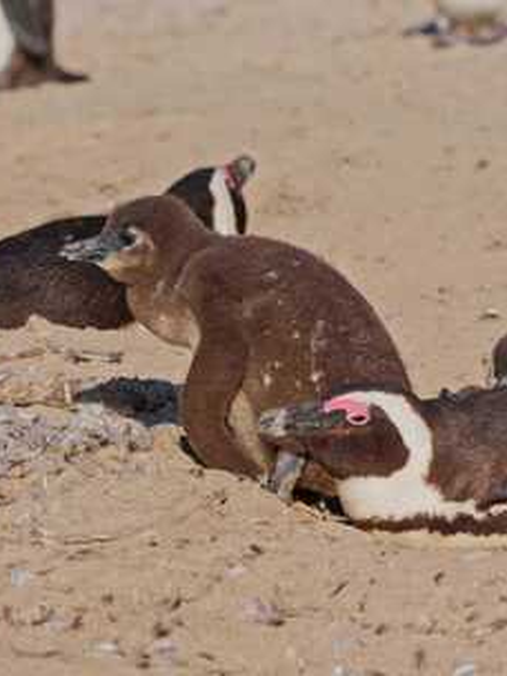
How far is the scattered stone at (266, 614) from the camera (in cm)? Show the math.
Edge pixels: (246, 608), (286, 617)
Real span ≈ 8.8 cm
Span in the image = √((286 − 246)² + (617 − 608)²) = 41 px
Focal length ≈ 4170 px
Distance = focal length × real span ÷ span in the image = 4170 × 8.8 ÷ 41 = 895.0 cm
